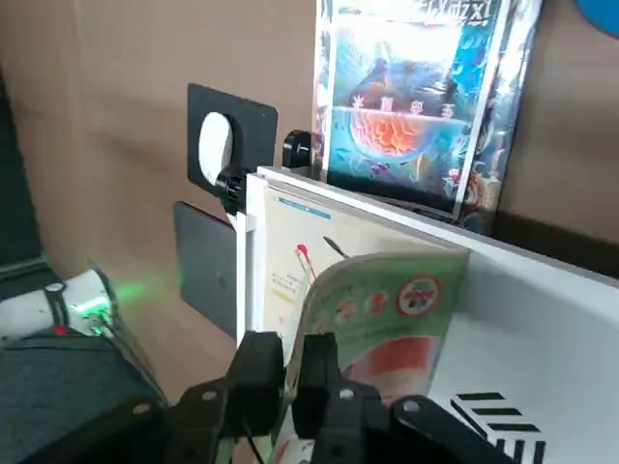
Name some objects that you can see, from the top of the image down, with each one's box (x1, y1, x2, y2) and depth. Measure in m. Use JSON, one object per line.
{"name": "colorful plastic-wrapped box", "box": [314, 0, 541, 233], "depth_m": 0.327}
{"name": "dark gray flat panel", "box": [187, 84, 278, 195], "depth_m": 0.503}
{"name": "white computer mouse", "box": [198, 112, 233, 185], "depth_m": 0.535}
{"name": "white file holder", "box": [236, 167, 619, 464], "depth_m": 0.224}
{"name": "dark gray flat panel", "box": [174, 202, 236, 338], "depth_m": 0.646}

